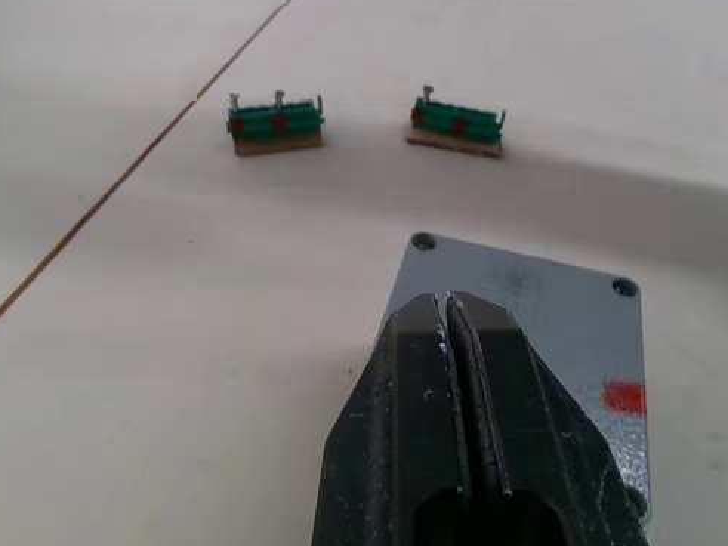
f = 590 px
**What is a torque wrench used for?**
It is used to tighten a bolt or nut to a specific torque.

**Let me know the depth of the spot at pixel (321,190).**
27 cm

**Compare the depth of the spot at pixel (30,278) and the point at (564,317). Which is farther?**
The spot at pixel (30,278)

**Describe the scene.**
A dark gripper with its jaws close together reaches over a pale surface, in front of a flat grey plate with holes near its corners and a red mark. Further back are two small green parts with red marks, each on a brown base. A thin brown line runs diagonally across the surface on the left.

**the depth at the spot at pixel (528,178)?**
29 cm

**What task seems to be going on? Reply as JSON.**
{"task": "possibly picking up or handling a grey plate", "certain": false}

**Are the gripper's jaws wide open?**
No, the jaws are close together.

